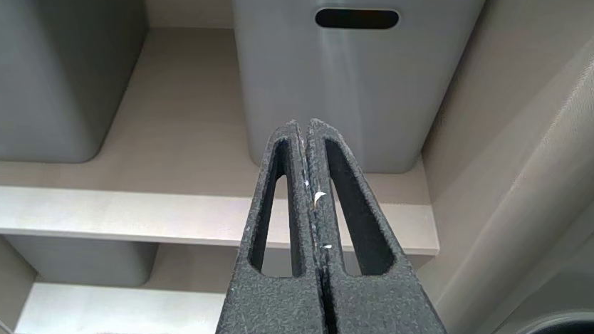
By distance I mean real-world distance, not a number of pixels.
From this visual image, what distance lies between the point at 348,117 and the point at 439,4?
17.2 cm

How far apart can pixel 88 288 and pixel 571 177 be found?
0.913 m

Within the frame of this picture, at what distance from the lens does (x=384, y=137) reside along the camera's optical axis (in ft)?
1.915

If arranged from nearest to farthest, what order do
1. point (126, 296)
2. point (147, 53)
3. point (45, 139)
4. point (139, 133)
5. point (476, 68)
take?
1. point (476, 68)
2. point (45, 139)
3. point (139, 133)
4. point (147, 53)
5. point (126, 296)

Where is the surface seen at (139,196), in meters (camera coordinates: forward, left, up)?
(0.618, 0.216, -0.041)

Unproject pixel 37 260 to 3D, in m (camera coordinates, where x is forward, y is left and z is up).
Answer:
(0.862, 0.505, -0.182)

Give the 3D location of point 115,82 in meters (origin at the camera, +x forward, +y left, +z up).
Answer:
(0.696, 0.284, 0.132)

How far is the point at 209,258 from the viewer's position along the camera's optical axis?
1018 mm

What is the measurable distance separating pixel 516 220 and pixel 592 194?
6.6cm

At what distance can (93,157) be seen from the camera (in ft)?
2.132

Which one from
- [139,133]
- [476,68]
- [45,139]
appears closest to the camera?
[476,68]

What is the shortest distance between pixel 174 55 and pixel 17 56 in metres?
0.359

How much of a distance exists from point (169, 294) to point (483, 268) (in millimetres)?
671

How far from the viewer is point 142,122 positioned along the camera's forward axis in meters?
0.705

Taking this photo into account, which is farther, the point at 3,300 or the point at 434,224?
the point at 3,300

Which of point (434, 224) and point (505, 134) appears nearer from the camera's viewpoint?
point (505, 134)

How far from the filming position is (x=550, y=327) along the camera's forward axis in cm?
35.9

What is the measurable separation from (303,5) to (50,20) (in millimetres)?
280

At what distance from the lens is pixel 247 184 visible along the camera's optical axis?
25.18 inches

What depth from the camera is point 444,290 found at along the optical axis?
0.583 m

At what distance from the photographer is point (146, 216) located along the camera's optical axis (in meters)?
0.599

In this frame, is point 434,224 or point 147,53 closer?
point 434,224

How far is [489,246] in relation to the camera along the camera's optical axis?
482 mm
